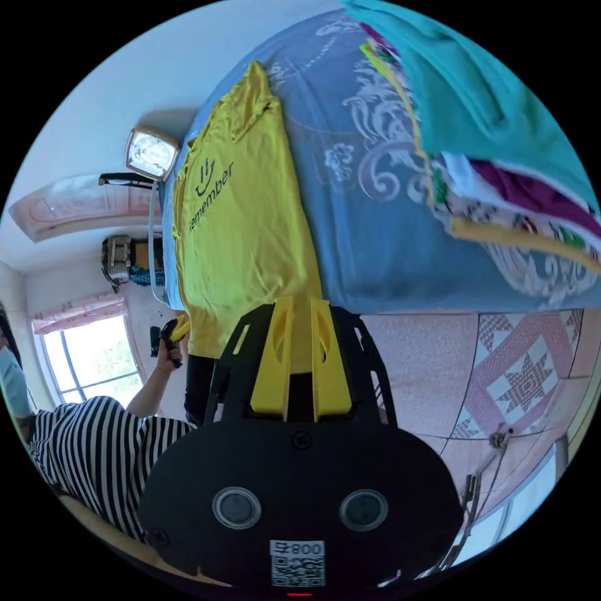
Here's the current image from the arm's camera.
**Question:** how far between the spot at (262,226) and the spot at (266,281)
Use centimetres.
**Answer:** Around 11.2 cm.

**Question:** how far between the spot at (364,285) and the spot at (399,196)
Use centimetres.
**Answer:** Around 12.4 cm.

**Question:** how far between the spot at (301,263) and the spot at (210,194)
Use centimetres.
**Answer:** Around 49.8 cm.

**Question:** Compare the spot at (301,263) with the spot at (266,281): which one is closer to the camera?
**Answer:** Should be the spot at (301,263).

**Question:** How far does the camera sit from the spot at (210,194), in centimetres?
**Answer:** About 48.9 cm.

**Question:** Distance of the spot at (262,226) from the lens, in centimetres?
**Answer:** 33.1 cm or so.

